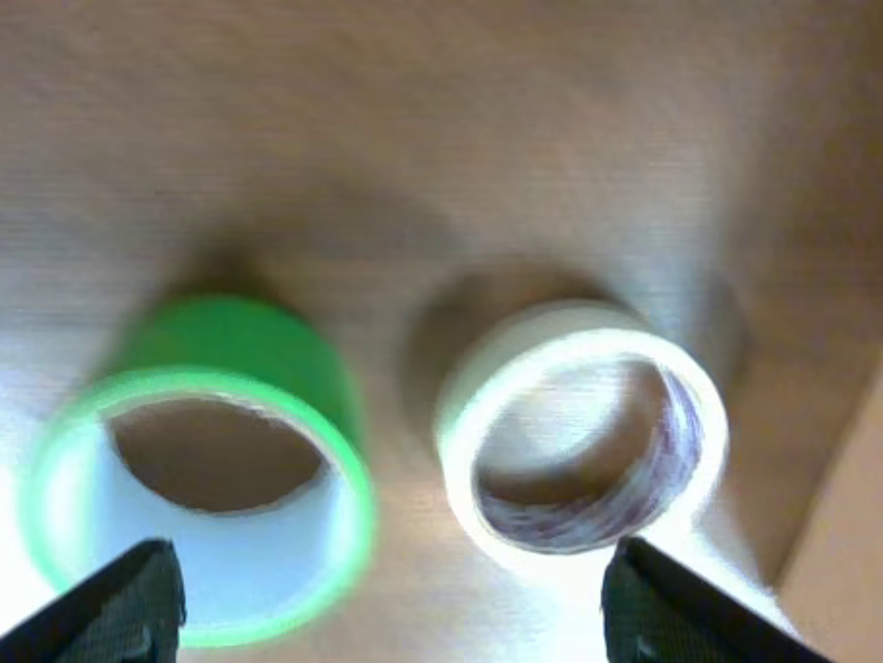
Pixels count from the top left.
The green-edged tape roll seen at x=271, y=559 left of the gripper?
Yes

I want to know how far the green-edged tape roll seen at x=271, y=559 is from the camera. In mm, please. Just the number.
199

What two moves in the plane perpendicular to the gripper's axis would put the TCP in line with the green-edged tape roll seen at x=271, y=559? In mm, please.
42 to the left; 75 down

